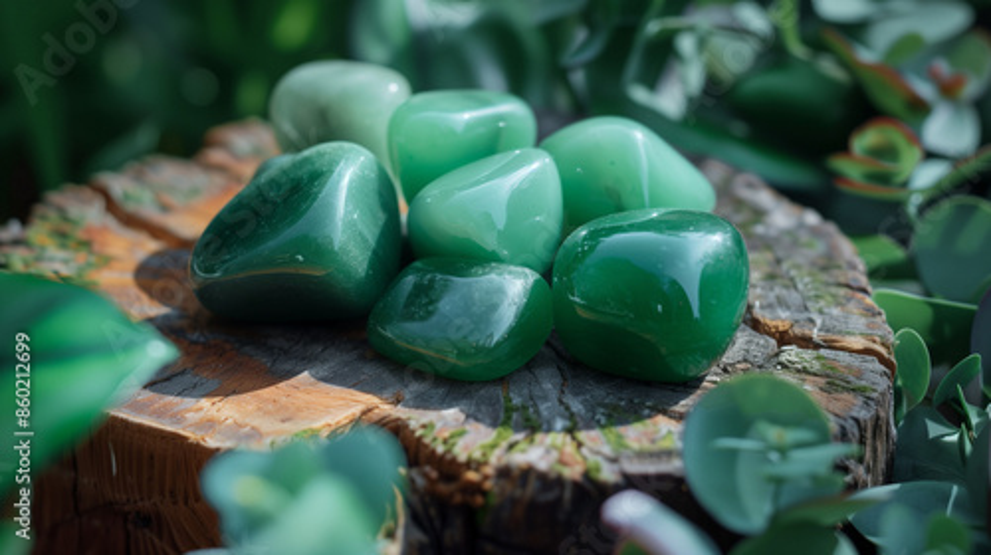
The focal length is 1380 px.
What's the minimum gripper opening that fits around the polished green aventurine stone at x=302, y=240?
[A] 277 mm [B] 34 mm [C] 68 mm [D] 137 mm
[B]
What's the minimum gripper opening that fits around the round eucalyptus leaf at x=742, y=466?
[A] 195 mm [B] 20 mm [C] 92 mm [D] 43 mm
[B]
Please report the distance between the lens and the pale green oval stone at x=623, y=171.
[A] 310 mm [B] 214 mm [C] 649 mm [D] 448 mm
[B]
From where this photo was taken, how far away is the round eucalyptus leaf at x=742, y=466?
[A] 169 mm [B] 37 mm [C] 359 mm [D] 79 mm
[A]
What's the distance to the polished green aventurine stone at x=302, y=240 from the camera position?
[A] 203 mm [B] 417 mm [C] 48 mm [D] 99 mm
[A]
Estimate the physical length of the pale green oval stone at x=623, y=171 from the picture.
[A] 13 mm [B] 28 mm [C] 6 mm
[B]
